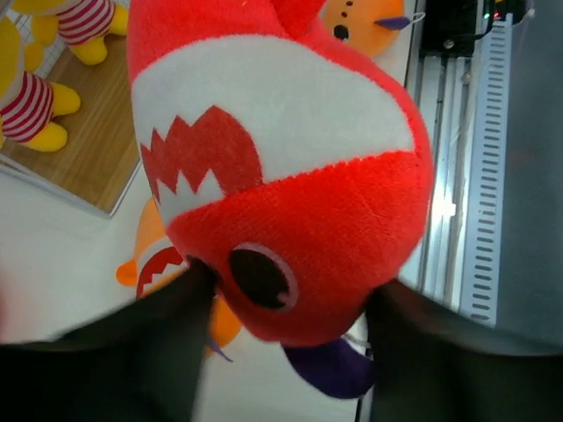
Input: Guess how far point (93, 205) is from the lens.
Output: 462 mm.
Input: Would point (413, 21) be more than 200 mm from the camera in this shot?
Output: Yes.
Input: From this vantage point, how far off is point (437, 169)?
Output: 464 mm.
